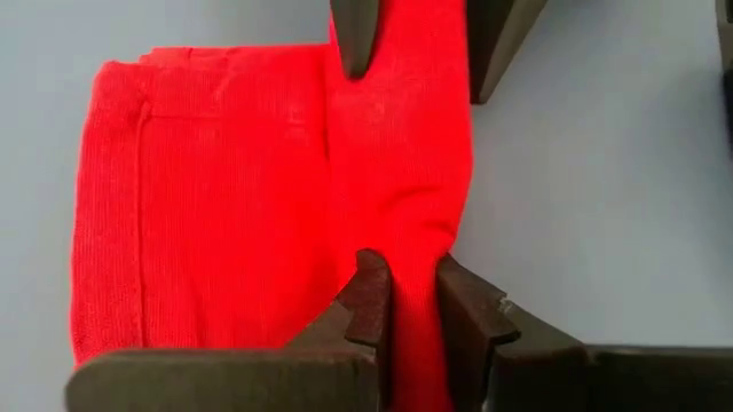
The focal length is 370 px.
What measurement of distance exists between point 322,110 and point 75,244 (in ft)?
0.26

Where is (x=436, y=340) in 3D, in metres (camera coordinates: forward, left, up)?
(0.084, -0.015, -0.030)

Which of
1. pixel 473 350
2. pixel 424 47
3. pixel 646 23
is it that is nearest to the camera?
pixel 473 350

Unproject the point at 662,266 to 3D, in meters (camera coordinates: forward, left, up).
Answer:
(0.123, -0.098, -0.019)

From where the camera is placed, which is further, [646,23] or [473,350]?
[646,23]

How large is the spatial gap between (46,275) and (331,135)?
0.307 feet

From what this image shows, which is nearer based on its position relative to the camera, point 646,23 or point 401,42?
point 401,42

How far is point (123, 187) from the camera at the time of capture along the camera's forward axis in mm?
102

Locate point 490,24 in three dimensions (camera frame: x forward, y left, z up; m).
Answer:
(0.100, -0.033, 0.050)

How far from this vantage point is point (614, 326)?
0.389ft

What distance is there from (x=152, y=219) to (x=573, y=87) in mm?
144

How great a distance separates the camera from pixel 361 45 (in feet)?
0.31

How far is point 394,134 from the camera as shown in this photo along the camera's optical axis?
92 millimetres

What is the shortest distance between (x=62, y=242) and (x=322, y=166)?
0.08 meters

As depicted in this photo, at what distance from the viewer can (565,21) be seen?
0.445ft

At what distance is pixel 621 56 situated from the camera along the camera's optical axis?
0.14m

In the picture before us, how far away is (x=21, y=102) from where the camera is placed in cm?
11.6

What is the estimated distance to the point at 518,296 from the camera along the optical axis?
0.12m

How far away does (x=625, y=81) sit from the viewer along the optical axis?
13.4 centimetres

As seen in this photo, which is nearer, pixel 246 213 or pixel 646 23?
pixel 246 213

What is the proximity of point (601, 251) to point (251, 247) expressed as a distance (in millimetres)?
112

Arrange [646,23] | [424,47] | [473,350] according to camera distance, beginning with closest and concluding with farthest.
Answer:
[473,350] < [424,47] < [646,23]

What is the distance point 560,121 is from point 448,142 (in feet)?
0.20
